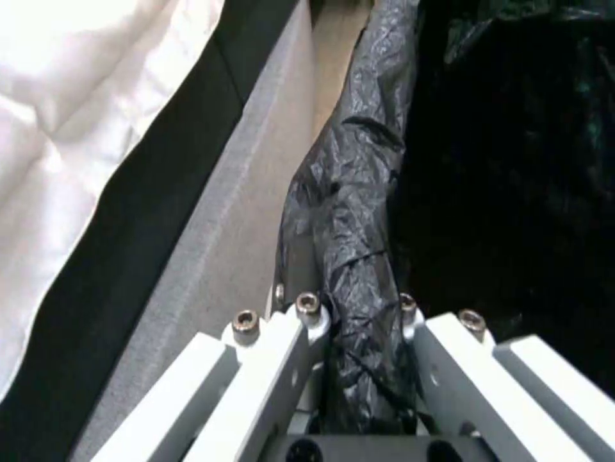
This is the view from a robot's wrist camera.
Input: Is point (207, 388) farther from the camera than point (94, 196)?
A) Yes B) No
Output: B) No
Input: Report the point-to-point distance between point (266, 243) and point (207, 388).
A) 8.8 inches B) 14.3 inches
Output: B) 14.3 inches
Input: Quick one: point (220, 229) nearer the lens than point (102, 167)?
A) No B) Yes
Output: A) No
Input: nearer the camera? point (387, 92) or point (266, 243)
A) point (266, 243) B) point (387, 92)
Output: B) point (387, 92)
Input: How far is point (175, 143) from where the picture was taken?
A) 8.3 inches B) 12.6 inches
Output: B) 12.6 inches
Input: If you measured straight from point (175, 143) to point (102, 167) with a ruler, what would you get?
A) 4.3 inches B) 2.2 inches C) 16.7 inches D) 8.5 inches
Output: A) 4.3 inches
